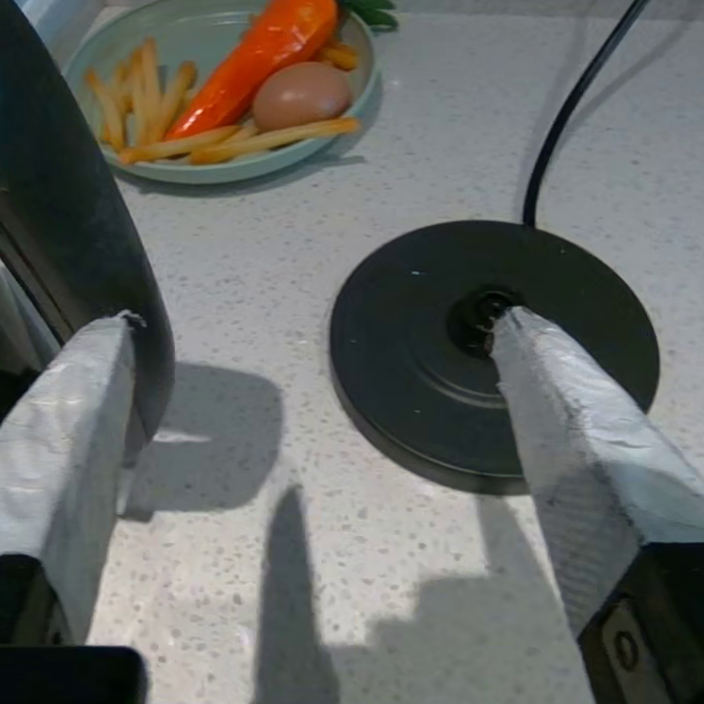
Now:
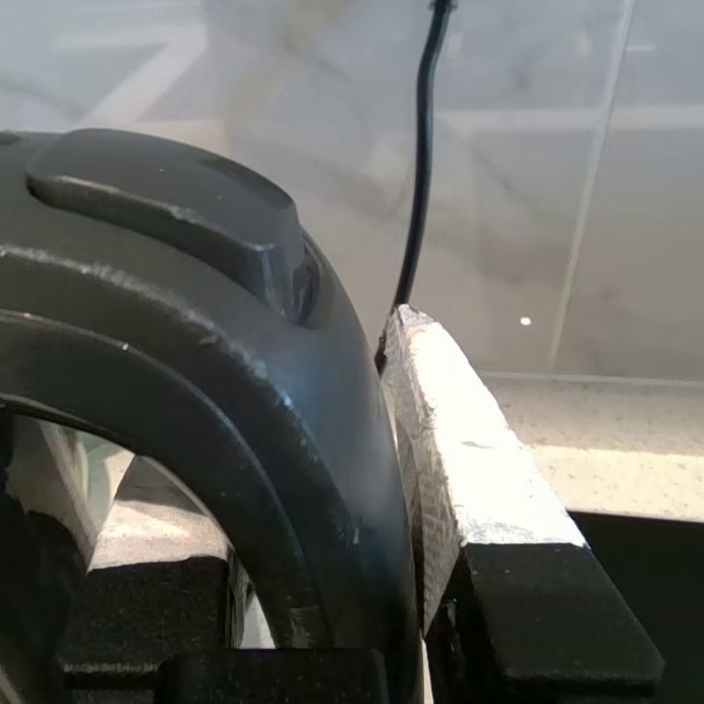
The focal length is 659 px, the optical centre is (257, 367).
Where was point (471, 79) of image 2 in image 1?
out of view
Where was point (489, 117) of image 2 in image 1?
out of view
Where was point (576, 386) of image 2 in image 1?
out of view
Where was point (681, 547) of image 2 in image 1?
out of view
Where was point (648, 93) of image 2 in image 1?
out of view
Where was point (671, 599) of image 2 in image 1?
out of view
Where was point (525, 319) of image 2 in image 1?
out of view
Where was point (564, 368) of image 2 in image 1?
out of view
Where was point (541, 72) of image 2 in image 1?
out of view
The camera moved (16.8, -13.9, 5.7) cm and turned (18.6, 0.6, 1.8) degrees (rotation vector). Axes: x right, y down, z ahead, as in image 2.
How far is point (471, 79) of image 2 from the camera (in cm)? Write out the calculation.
In image 1: out of view, so can't triangulate
Estimated depth ≈ 31.4 cm
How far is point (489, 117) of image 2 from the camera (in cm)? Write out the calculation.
In image 1: out of view, so can't triangulate
Estimated depth ≈ 32.3 cm
